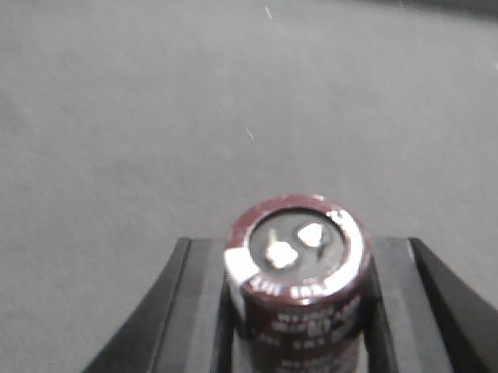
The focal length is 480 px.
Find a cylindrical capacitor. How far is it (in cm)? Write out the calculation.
Location: (296, 255)
Edges: (231, 293), (362, 293)
Size in the image = 362 − 231 = 131 px
Actual size ≈ 2.5 cm
Distance = focal length × actual size / size in the image = 480 × 2.5 / 131 = 9.2 cm
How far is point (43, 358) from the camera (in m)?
0.28
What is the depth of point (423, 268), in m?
0.10
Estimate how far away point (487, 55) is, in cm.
70.3
